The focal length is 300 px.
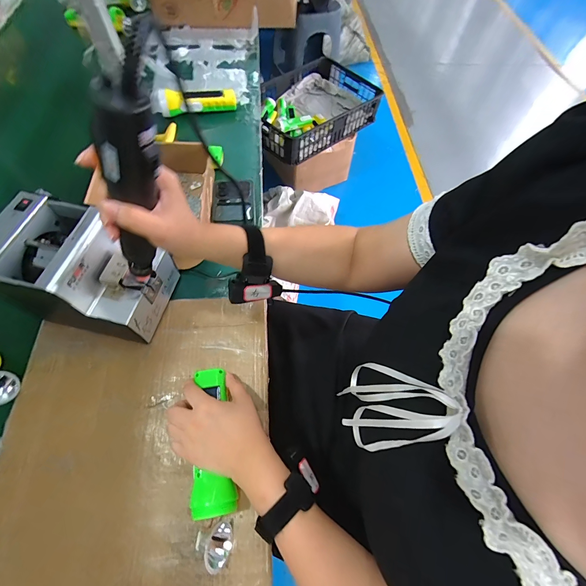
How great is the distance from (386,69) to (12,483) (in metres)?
2.705

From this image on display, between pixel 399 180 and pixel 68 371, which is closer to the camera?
pixel 68 371

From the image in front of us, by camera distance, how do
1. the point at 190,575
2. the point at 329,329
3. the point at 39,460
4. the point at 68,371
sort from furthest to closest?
the point at 329,329 → the point at 68,371 → the point at 39,460 → the point at 190,575

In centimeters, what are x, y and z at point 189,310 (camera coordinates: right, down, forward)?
(-16.3, 2.8, 47.3)

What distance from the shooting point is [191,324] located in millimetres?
464

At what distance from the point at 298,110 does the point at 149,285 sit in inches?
52.99

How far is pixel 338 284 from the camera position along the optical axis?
0.409 meters

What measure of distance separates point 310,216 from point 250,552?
1.156 metres

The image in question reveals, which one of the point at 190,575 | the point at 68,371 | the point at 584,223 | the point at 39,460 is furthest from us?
the point at 68,371

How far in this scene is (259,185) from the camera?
0.605 meters

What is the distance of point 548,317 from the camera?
0.599 ft

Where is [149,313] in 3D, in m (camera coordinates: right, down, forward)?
(-0.206, 0.029, 0.430)

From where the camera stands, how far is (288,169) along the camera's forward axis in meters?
1.439

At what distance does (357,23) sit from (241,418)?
9.134 feet

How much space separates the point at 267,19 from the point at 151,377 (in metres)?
1.024

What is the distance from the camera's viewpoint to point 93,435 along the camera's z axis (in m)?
0.392

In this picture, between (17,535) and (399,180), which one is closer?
(17,535)

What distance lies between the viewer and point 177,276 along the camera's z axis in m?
0.479

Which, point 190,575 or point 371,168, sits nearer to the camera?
point 190,575

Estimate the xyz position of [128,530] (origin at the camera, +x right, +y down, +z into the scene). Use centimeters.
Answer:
(-19.0, 27.4, 34.5)

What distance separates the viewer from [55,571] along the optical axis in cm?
32.3

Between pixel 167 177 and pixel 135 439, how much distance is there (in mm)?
330

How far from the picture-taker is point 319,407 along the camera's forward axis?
1.658 feet
